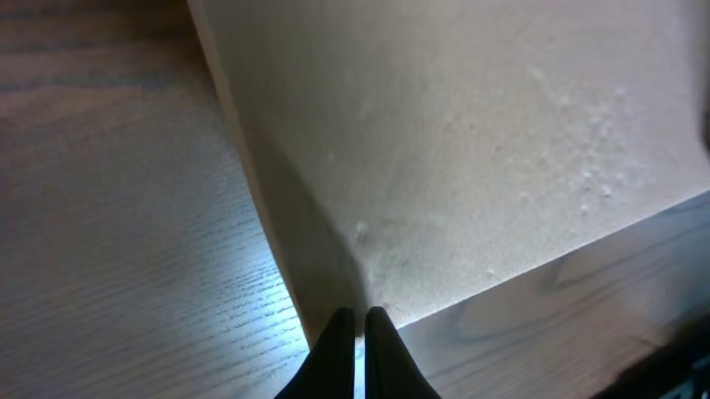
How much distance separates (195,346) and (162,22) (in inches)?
7.00

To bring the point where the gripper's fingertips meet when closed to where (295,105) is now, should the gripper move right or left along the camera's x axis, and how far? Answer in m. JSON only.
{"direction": "left", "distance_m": 0.017}

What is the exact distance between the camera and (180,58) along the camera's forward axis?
0.584 ft

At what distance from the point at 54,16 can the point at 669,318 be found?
0.535 m

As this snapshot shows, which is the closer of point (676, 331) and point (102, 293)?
point (102, 293)

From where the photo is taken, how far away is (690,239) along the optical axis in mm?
343

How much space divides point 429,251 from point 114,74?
0.169 m

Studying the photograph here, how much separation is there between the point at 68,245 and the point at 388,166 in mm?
175

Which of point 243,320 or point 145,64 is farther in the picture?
point 243,320

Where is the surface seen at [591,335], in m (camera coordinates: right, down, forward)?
(0.216, 0.125, 0.329)

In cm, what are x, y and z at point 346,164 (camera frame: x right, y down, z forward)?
(-0.3, -1.1, 10.6)

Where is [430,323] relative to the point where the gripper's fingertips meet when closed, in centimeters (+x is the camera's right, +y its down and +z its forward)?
(5.5, 5.7, 17.0)

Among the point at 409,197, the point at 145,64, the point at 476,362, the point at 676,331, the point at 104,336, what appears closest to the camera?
the point at 409,197

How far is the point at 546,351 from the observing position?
1.030ft

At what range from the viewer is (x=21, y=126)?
0.164 metres

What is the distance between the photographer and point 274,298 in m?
0.222

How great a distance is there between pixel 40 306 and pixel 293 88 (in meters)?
0.184

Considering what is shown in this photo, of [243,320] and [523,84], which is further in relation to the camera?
[243,320]

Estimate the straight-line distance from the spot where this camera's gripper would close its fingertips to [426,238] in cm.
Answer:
3.4

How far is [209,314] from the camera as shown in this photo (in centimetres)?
21.2

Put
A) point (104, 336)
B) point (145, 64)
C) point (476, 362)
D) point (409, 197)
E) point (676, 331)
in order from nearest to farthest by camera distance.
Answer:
point (409, 197) < point (145, 64) < point (104, 336) < point (476, 362) < point (676, 331)

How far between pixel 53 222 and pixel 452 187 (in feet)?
0.629

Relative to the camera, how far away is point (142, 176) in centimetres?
18.4

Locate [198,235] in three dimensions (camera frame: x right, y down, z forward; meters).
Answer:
(-0.089, 0.020, 0.200)

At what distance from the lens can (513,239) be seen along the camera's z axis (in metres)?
0.119

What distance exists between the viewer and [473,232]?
114mm

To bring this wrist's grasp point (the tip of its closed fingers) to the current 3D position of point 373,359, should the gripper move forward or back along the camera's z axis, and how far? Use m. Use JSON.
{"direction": "back", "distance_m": 0.029}
